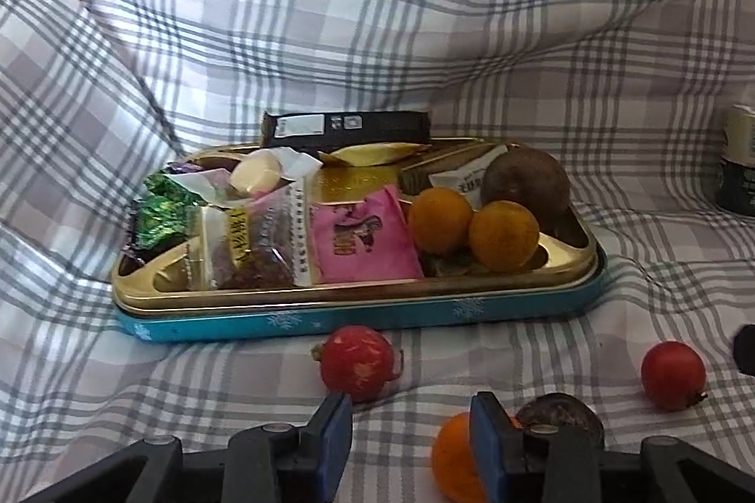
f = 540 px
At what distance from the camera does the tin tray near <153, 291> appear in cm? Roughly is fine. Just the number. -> 28
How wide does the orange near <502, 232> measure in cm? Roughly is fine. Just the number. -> 4
